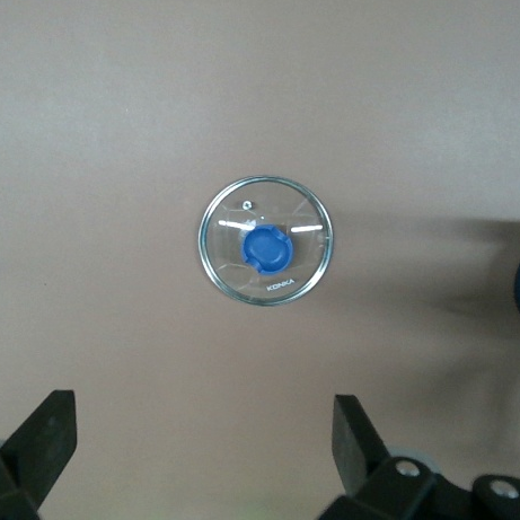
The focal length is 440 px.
Guess how far the lid at (265, 239) is from the lens. Reply in plain English.
It's about 524mm away.

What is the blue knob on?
A clear glass lid.

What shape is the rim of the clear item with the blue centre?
Its rim is round, like a circle.

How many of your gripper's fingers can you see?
Two fingers.

Determine the physical width of the lid at (265, 239). Reply in plain English.
174mm, roughly.

